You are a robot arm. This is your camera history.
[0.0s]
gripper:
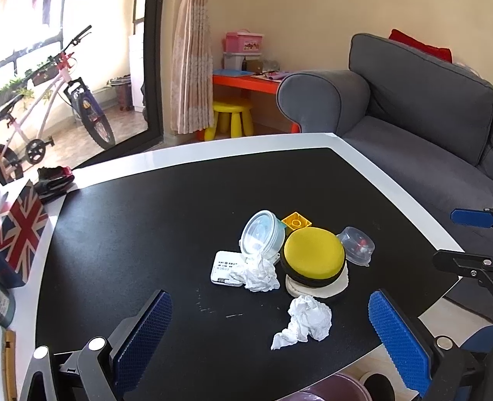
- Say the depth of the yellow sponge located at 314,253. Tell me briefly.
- Maybe 0.252 m.
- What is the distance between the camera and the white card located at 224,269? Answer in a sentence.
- The white card located at 224,269 sits about 0.277 m away.
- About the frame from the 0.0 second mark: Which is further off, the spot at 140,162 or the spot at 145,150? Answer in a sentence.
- That would be the spot at 145,150.
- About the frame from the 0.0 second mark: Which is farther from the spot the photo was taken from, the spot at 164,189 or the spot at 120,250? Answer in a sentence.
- The spot at 164,189 sits farther back.
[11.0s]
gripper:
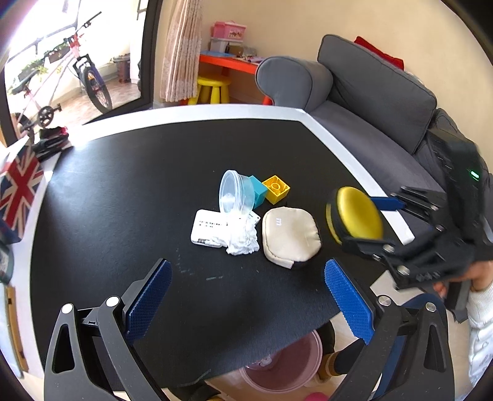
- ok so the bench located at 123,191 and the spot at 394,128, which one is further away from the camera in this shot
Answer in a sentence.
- That's the spot at 394,128.
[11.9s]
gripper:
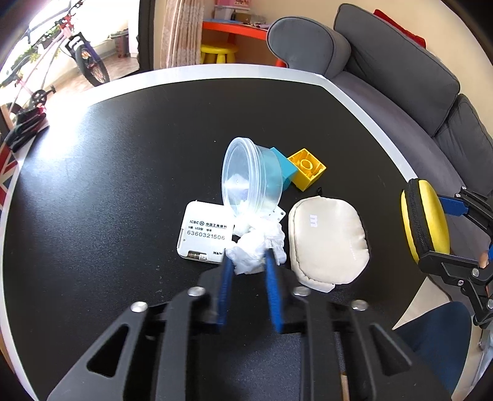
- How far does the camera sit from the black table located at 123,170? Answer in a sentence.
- The camera is 0.159 m from the black table located at 123,170.
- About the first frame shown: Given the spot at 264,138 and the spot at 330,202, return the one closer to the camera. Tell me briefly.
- Closer: the spot at 330,202
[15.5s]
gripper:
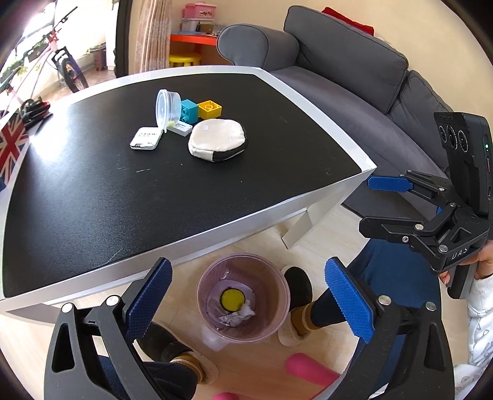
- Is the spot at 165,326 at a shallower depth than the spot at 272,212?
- nope
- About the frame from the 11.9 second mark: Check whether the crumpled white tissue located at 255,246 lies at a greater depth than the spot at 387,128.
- nope
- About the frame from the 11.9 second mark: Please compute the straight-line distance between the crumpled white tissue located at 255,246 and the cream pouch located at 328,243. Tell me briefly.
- Looks like 0.068 m.
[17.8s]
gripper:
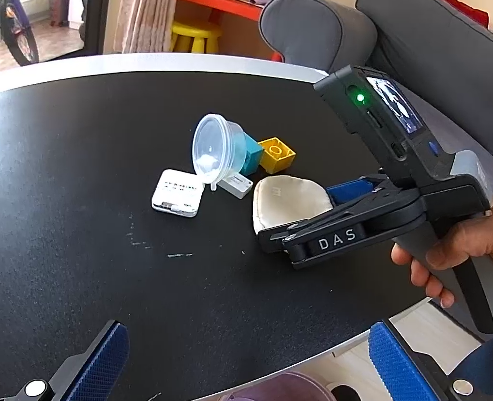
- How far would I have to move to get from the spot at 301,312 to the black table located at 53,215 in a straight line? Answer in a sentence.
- I get 0.215 m.
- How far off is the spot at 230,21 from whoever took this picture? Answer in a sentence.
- The spot at 230,21 sits about 1.485 m away.
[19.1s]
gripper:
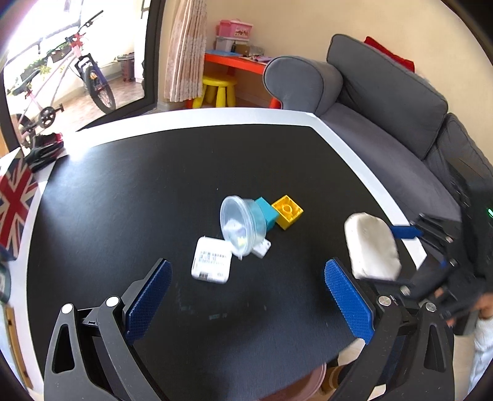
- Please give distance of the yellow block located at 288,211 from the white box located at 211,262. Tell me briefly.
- Roughly 0.117 m in a straight line.
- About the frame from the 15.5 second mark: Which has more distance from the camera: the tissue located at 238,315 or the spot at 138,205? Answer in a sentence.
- The tissue located at 238,315 is farther.
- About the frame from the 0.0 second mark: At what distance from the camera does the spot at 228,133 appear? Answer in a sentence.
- I'd estimate 1.570 m.
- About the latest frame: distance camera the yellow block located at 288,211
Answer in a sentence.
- It's roughly 0.244 m from the lens.
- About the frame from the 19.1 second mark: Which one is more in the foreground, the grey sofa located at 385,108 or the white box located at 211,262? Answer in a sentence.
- That's the white box.
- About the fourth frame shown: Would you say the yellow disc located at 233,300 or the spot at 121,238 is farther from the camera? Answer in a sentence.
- The yellow disc located at 233,300 is further.
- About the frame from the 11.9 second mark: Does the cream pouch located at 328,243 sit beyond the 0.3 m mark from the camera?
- nope
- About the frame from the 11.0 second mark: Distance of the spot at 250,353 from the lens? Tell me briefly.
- Approximately 0.152 m.
